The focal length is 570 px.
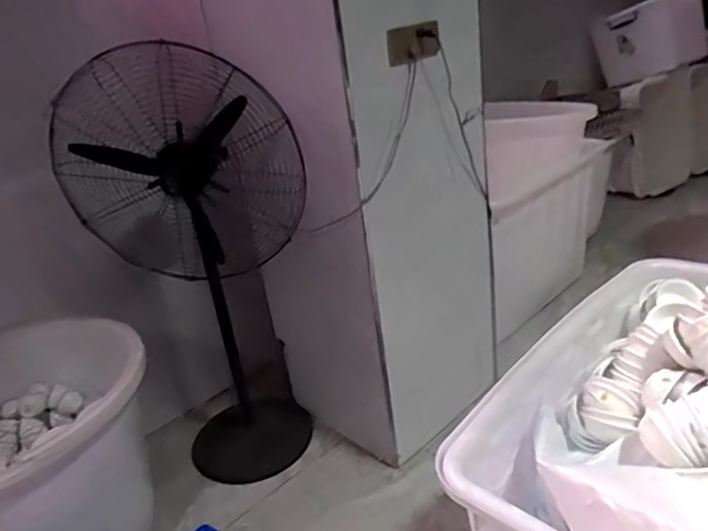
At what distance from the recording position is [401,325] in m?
1.81

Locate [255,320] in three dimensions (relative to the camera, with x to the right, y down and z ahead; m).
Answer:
(-0.333, 0.185, 1.916)

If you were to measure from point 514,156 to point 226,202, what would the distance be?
1068mm

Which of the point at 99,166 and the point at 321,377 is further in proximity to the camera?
the point at 321,377

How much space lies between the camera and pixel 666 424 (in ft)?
3.21

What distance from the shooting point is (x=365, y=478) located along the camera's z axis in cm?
180.0

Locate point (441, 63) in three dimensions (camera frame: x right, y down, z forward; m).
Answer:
(0.241, -0.555, 1.556)

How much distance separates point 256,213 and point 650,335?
1028 millimetres

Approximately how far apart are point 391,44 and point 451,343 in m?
1.00

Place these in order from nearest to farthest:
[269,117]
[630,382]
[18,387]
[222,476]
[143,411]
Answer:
[630,382], [269,117], [18,387], [222,476], [143,411]

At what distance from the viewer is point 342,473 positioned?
1.83 meters

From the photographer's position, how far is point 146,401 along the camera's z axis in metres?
2.07

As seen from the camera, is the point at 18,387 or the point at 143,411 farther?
the point at 143,411

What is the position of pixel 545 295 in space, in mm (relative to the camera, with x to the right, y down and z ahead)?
(851, 135, 2521)

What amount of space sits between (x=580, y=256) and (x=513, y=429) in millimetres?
1891

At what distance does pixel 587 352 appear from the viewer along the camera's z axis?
4.318 ft

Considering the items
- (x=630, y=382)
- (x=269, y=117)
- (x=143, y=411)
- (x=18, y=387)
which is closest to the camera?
(x=630, y=382)

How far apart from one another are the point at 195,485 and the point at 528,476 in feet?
3.88

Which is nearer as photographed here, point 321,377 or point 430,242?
point 430,242

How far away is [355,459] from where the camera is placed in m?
1.89

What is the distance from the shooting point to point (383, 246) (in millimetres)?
1624

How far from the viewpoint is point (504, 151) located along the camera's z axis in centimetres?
202.7

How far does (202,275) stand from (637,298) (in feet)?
3.89
